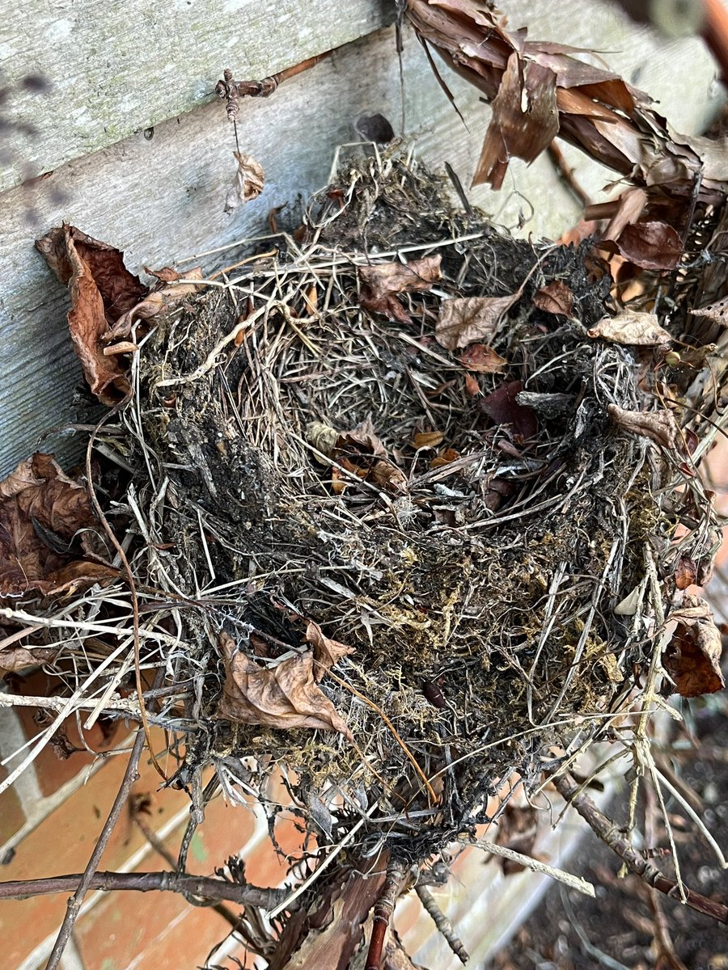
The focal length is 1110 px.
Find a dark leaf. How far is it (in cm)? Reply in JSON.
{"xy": [510, 409], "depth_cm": 38.9}
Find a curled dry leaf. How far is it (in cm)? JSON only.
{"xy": [93, 302], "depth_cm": 34.9}
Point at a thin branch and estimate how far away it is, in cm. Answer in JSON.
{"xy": [442, 922], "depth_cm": 35.8}
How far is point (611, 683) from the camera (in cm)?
34.3
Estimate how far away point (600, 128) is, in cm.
38.9
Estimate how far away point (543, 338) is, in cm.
39.3
